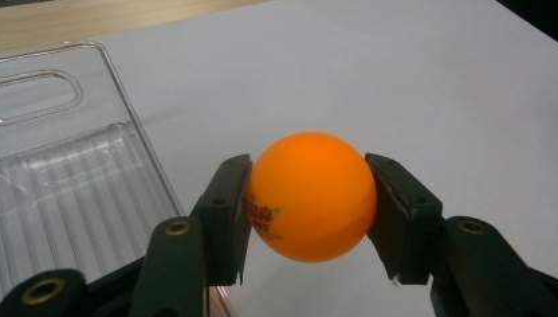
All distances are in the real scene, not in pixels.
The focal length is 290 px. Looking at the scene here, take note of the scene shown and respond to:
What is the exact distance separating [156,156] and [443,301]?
199mm

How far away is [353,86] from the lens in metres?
0.297

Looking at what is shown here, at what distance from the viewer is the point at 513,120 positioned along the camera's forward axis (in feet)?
1.051

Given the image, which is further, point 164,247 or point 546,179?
point 546,179

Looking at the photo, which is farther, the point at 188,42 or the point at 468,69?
the point at 468,69

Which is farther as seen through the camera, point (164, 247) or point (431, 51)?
point (431, 51)

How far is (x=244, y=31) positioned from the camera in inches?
12.19

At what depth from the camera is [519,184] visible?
27.1cm

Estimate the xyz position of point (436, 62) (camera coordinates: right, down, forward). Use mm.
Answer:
(191, -116, 351)

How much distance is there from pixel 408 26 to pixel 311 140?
15.37 inches

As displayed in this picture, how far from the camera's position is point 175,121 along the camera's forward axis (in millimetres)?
233

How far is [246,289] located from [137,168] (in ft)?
0.372

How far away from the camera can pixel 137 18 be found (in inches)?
12.74

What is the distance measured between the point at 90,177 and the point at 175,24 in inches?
7.06

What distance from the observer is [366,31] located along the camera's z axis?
0.357 metres

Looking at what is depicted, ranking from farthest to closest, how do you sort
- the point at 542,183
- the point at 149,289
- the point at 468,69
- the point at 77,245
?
the point at 468,69 → the point at 542,183 → the point at 77,245 → the point at 149,289

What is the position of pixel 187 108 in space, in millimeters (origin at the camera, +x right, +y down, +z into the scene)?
(-77, -42, 242)

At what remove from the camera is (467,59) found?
36.7 centimetres

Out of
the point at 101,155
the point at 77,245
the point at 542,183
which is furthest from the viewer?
the point at 542,183

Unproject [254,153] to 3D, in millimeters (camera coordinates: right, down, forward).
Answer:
(-20, -4, 232)

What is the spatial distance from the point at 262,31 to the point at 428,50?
21.0 centimetres

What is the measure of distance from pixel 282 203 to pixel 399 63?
1.070 ft

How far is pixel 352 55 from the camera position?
0.325 meters
